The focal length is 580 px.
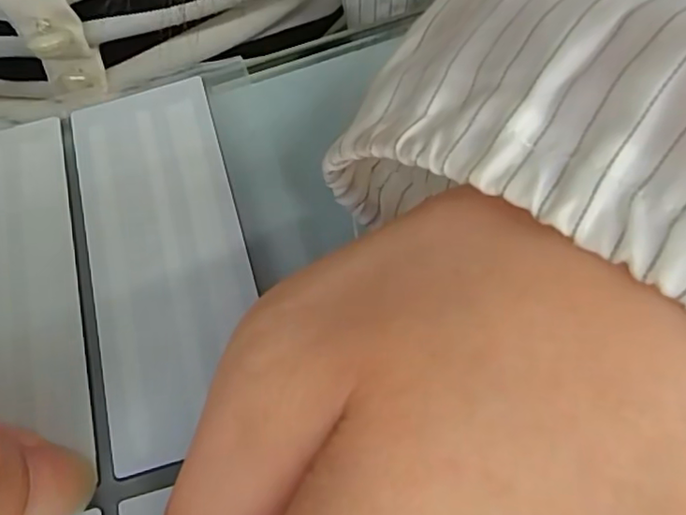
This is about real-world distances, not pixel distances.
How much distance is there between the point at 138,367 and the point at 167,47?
160 mm

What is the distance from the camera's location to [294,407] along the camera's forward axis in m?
0.064

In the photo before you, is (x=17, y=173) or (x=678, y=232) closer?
(x=678, y=232)

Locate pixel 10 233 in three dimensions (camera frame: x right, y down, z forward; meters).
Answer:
(-0.079, -0.006, 0.131)

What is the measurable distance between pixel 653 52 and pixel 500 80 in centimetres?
1.9

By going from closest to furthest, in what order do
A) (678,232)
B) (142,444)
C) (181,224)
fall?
(678,232)
(142,444)
(181,224)

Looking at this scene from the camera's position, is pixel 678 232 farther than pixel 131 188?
No

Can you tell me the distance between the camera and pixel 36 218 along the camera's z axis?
0.437 feet

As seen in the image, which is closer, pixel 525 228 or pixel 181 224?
pixel 525 228

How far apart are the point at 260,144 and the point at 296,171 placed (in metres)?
0.013

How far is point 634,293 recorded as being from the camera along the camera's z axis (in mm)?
68

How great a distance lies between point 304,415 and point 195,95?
0.108m

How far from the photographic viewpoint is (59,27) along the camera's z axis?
185 millimetres

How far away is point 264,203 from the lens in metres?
0.143

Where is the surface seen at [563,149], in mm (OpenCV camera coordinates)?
(28, -14, 75)

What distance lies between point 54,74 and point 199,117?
0.114 meters

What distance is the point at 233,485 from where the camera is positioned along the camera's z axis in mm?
71

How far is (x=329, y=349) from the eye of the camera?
0.065 metres

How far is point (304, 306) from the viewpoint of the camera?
0.069 metres

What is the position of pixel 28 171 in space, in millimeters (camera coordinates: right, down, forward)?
(-79, -21, 139)

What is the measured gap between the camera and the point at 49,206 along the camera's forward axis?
0.442 ft

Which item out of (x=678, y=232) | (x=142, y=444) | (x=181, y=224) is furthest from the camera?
(x=181, y=224)
